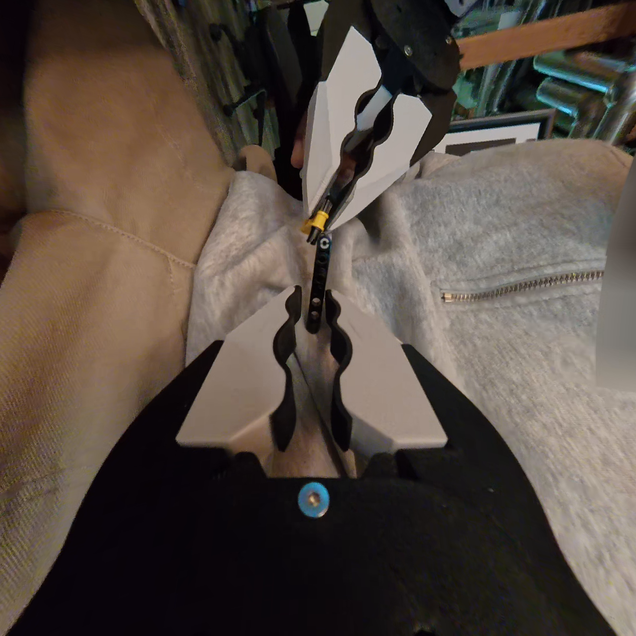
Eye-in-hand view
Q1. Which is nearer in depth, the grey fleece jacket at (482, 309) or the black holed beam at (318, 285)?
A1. the black holed beam

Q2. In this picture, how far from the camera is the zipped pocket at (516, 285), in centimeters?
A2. 17.6 centimeters

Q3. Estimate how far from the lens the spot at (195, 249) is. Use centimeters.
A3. 13.5 centimeters

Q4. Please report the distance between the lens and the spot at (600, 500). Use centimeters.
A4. 11.9 centimeters

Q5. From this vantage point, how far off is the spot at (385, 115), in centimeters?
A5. 15.1 centimeters

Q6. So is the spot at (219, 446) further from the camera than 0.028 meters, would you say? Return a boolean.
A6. true

